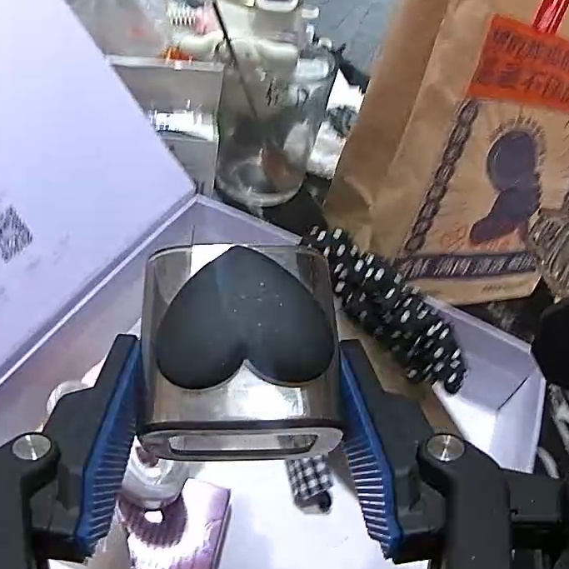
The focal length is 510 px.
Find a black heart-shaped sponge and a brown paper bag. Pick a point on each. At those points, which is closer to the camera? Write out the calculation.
Black heart-shaped sponge: pixel (242, 309), depth ~ 10.0 cm
Brown paper bag: pixel (537, 57), depth ~ 21.4 cm
Comparison: 10.0 < 21.4
Closer: black heart-shaped sponge
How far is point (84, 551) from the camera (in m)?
0.06
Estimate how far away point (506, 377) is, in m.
0.25
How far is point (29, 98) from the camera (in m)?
0.23
